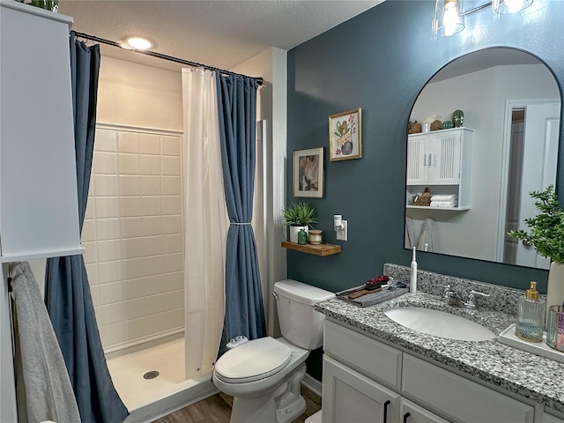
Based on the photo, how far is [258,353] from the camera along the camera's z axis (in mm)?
1815

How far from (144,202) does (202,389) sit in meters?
1.52

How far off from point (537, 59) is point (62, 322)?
236cm

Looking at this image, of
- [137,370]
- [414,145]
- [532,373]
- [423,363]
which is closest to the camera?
[532,373]

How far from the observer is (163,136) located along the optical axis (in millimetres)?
2754

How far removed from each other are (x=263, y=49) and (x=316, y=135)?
2.47 ft

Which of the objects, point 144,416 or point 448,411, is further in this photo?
point 144,416

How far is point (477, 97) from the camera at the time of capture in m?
1.38

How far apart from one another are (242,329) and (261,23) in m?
1.94

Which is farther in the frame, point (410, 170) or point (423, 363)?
point (410, 170)

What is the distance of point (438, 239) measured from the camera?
1514 millimetres

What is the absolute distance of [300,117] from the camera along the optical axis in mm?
2229

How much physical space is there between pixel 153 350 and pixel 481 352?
8.42 ft

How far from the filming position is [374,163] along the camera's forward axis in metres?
1.78

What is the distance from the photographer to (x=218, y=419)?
1.92 metres

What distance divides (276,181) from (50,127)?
1573 millimetres

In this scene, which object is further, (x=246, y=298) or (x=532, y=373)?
(x=246, y=298)

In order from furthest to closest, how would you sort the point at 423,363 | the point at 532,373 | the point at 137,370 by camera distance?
1. the point at 137,370
2. the point at 423,363
3. the point at 532,373

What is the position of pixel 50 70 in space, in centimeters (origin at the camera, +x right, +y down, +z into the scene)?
(-62, -38, 85)

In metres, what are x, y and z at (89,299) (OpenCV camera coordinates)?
(-1.00, 0.45, 1.63)

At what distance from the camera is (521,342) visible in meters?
1.02

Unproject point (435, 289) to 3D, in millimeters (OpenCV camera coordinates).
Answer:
(729, 370, 1499)

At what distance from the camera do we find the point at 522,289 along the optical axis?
4.15ft
